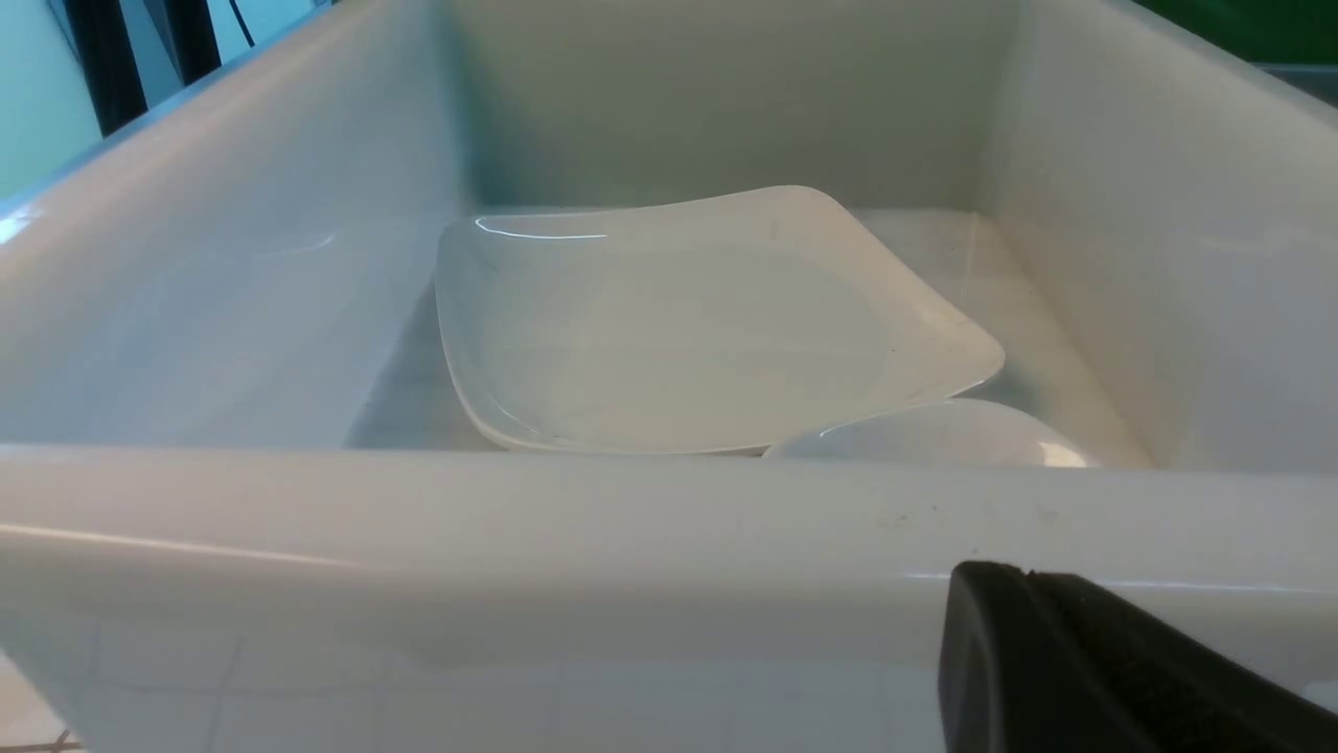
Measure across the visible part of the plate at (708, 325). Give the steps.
Physical size ≈ 24.8 cm
Edges: (445, 352), (947, 302)
Apparent size = √((947 - 445)² + (352 - 302)²) = 504 px
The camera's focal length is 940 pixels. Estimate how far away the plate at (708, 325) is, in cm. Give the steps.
Depth = focal length · physical size / apparent size = 940 · 24.8 / 504 = 46.3 cm
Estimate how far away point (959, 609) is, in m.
0.109
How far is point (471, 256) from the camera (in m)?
0.505
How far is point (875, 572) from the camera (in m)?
0.135
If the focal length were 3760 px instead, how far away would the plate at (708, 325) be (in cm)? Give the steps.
Depth = focal length · physical size / apparent size = 3760 · 24.8 / 504 = 185.0 cm
